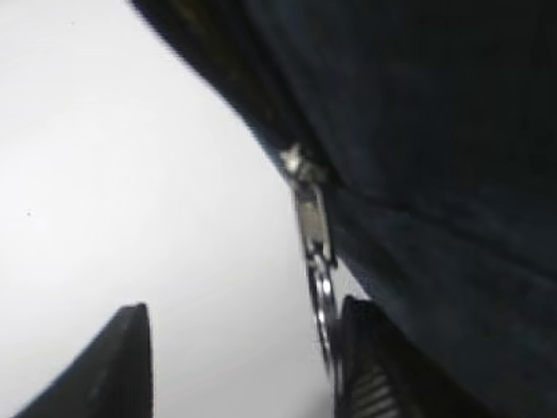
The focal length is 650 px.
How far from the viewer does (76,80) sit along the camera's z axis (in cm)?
30.2

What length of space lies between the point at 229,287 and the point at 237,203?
1.26 inches

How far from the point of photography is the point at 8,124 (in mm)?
300

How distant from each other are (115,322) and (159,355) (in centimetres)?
9.7

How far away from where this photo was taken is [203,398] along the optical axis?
0.186 metres

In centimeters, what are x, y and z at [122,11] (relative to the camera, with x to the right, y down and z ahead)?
(-7.7, -9.7, 32.1)

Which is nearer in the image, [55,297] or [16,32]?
[55,297]

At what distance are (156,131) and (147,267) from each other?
0.065m

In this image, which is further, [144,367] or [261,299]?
[261,299]

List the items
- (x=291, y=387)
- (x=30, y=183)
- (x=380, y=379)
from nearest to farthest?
(x=380, y=379), (x=291, y=387), (x=30, y=183)

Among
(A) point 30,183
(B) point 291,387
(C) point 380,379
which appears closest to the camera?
(C) point 380,379

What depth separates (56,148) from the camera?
278 millimetres

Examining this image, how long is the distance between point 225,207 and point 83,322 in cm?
6.1

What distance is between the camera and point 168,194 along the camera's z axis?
239mm

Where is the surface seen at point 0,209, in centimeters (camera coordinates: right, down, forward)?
(-11.5, 0.0, 26.7)

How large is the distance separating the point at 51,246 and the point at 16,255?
0.051 ft

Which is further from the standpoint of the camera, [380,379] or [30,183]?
[30,183]

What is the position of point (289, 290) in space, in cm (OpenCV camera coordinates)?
(0.3, 2.5, 19.8)

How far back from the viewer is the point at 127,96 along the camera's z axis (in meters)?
0.282

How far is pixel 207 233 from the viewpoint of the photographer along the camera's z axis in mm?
222

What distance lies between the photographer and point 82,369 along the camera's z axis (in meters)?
0.092

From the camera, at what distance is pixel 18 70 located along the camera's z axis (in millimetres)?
325

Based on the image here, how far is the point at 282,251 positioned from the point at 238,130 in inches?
2.34
